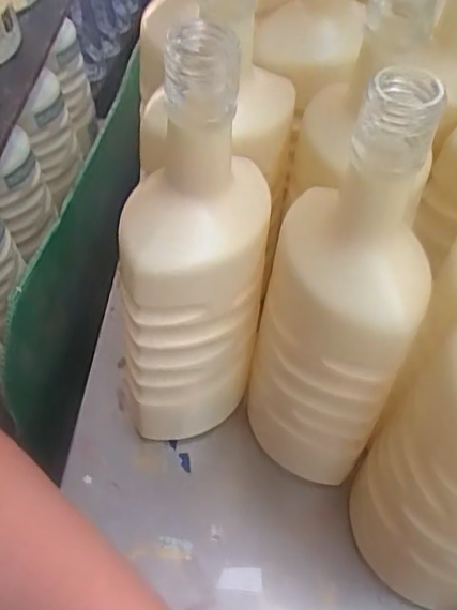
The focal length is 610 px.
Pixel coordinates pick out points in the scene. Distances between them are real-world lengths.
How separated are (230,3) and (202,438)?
10.19 inches

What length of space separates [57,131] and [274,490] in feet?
1.87

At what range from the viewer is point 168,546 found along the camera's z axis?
1.225ft

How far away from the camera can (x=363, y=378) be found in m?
0.31

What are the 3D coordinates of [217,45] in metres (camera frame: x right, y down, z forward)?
(-0.004, -0.100, 0.259)

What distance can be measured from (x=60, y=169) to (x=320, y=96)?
51.3 centimetres

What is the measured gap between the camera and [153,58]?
400 mm

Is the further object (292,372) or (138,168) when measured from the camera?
(138,168)

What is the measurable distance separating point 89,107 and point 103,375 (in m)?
0.58

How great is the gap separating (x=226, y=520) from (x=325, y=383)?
0.13 meters

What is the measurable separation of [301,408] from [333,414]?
0.02m

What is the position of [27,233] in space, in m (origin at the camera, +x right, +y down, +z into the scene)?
(-0.243, -0.082, 0.755)

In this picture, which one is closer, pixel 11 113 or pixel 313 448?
pixel 313 448

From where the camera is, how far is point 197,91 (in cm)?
26.2

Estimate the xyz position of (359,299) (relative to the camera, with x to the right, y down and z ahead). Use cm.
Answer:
(5.9, -0.1, 28.1)

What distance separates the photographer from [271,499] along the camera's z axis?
15.69 inches

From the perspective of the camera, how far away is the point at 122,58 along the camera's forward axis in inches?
44.60

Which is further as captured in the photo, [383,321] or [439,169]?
[439,169]

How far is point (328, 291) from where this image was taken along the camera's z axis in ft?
0.95

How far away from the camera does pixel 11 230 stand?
73.2 centimetres

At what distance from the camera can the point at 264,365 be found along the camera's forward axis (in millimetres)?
364

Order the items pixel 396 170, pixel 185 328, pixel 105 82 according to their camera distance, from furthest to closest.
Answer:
pixel 105 82, pixel 185 328, pixel 396 170

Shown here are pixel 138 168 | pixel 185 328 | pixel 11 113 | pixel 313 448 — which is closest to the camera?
pixel 185 328
